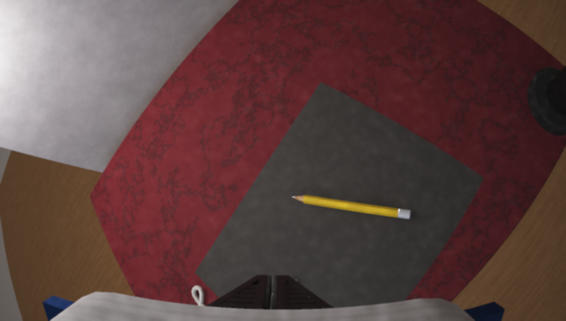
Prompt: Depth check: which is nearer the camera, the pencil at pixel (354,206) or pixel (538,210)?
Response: The pencil at pixel (354,206), I think.

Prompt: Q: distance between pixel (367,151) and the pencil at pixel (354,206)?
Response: The distance is about 7.0 cm.

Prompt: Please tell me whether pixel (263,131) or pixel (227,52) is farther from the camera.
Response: I think pixel (227,52).

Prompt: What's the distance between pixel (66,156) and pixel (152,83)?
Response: Best guess: 27.8 cm.

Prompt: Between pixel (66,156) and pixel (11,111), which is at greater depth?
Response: That would be pixel (66,156).

